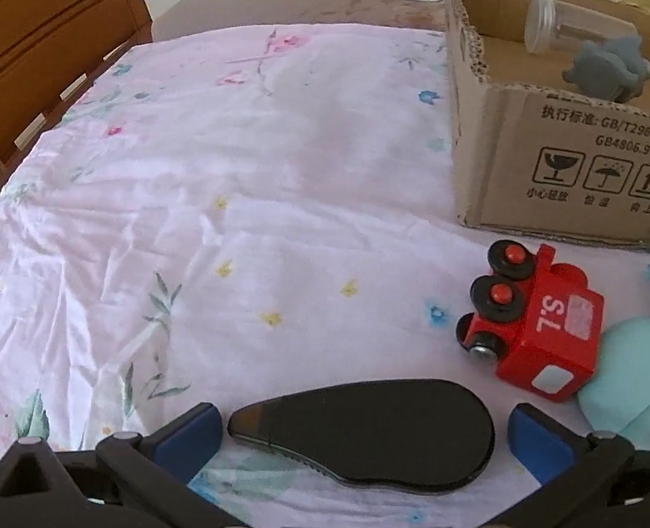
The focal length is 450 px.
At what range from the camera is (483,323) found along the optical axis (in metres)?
0.141

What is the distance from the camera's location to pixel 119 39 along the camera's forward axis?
18.34 inches

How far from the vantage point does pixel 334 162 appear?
23.2cm

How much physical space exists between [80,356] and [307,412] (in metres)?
0.101

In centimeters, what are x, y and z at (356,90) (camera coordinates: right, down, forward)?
(2.0, -11.8, 28.5)

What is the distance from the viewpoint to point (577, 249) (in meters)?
0.186

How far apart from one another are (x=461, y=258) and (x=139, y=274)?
5.65 inches

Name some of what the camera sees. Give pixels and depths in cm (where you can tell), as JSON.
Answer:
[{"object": "cardboard box", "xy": [627, 177], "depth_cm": 15.6}, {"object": "grey toy animal", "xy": [609, 65], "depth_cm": 21.0}, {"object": "pink floral cloth", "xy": [228, 188], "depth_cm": 22.2}, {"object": "red toy train car", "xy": [538, 319], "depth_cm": 13.4}, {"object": "clear plastic cup", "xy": [574, 27]}]

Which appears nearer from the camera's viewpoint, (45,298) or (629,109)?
(629,109)

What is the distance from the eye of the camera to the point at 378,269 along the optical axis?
7.32 inches

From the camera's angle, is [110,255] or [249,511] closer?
[249,511]

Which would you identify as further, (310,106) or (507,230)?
(310,106)

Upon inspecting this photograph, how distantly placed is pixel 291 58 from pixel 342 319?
0.243 meters

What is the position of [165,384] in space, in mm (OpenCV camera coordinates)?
(-61, 44, 155)

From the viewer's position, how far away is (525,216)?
0.185 metres

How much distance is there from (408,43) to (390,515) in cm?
34.6

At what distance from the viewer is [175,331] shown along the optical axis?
170 mm

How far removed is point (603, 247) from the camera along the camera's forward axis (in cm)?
18.6
